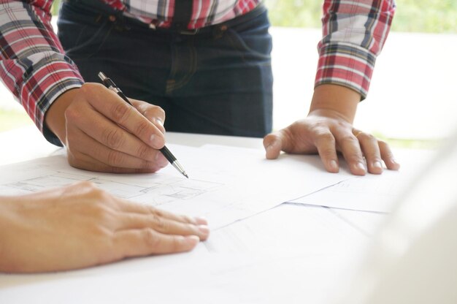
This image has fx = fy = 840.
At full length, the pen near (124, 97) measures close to 0.132 m.
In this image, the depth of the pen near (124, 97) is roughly 0.827 m.
